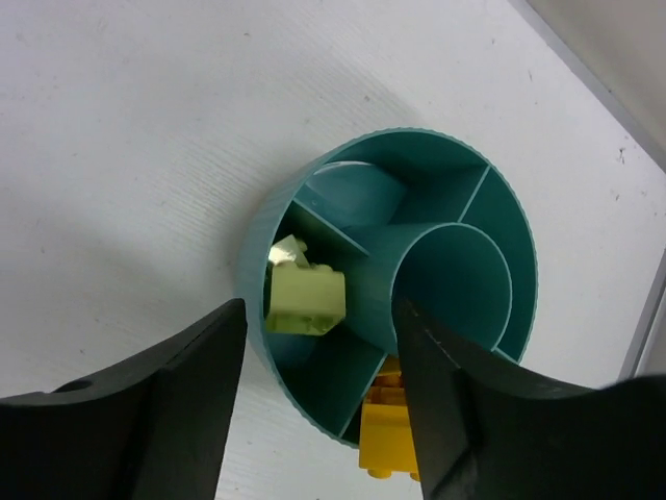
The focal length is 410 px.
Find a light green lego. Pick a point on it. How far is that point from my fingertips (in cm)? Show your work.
Where the fingertips would meet: pixel (320, 306), depth ≈ 14.9 cm
Light green lego: pixel (306, 294), depth ≈ 18.3 cm
Forward = object depth - fingertip depth = 18.3 - 14.9 = 3.4 cm
Right of the fingertips ≈ -0.7 cm
Down from the fingertips ≈ -0.1 cm
Straight-line distance = √(forward² + right² + down²) = √(3.4² + (-0.7)² + (-0.1)²) = 3.5 cm
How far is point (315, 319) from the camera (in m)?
0.183
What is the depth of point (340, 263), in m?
0.200
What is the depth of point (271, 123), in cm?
25.5
